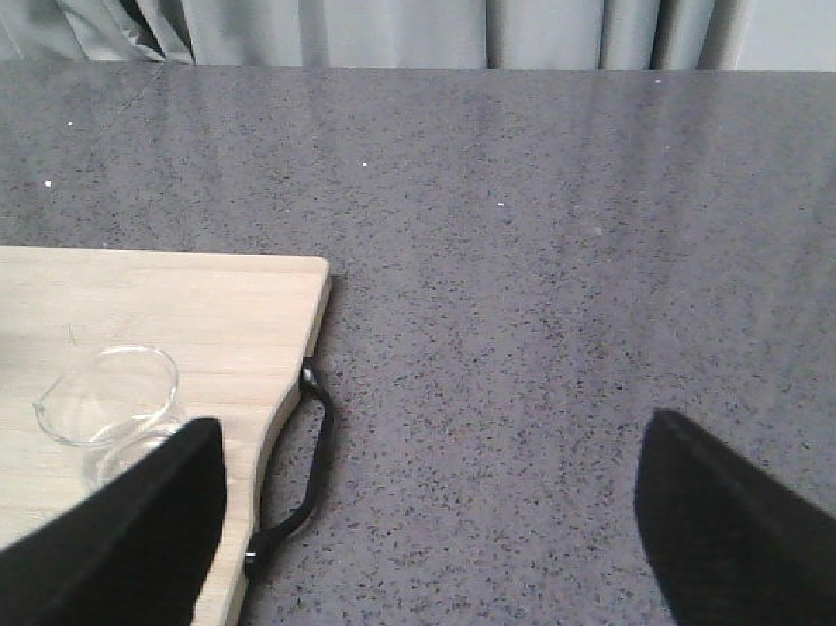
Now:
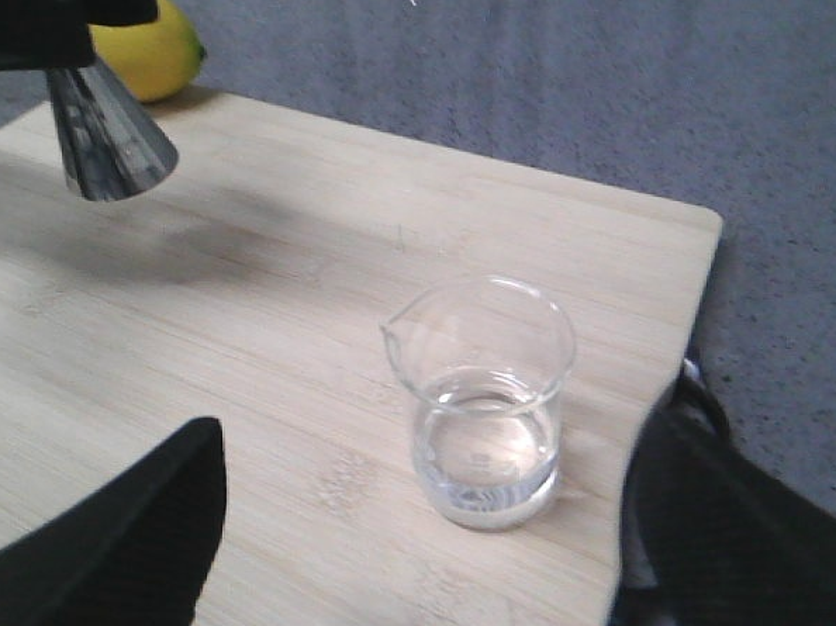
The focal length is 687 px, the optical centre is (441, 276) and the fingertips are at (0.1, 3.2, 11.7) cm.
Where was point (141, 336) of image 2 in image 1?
out of view
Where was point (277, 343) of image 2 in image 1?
out of view
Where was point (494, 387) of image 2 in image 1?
[149, 426]
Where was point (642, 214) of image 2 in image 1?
[271, 271]
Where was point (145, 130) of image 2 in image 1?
out of view
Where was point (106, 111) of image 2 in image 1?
out of view
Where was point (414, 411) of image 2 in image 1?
[85, 462]
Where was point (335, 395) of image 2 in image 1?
[24, 473]
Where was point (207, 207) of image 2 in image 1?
out of view
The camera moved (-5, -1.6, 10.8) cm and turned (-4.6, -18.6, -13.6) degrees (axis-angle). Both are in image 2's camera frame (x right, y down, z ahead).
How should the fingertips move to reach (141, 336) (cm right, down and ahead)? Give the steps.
In image 1: out of view, so can't triangulate
Depth ≈ 26.6 cm
Right of the camera = (x - centre x) * depth / focal length = (141 - 441) * 26.6 / 687 = -11.6 cm
Down from the camera = (y - centre y) * depth / focal length = (336 - 276) * 26.6 / 687 = 2.3 cm
From the fingertips = (right, down, depth) - fingertips = (-11.6, 2.3, 26.6) - (0.1, 3.2, 11.7) = (-11.7, -0.9, 14.9) cm
Between the fingers? no
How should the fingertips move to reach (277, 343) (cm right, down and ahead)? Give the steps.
In image 1: out of view, so can't triangulate
Depth ≈ 26.0 cm
Right of the camera = (x - centre x) * depth / focal length = (277 - 441) * 26.0 / 687 = -6.2 cm
Down from the camera = (y - centre y) * depth / focal length = (343 - 276) * 26.0 / 687 = 2.5 cm
From the fingertips = (right, down, depth) - fingertips = (-6.2, 2.5, 26.0) - (0.1, 3.2, 11.7) = (-6.3, -0.7, 14.3) cm
Between the fingers? no
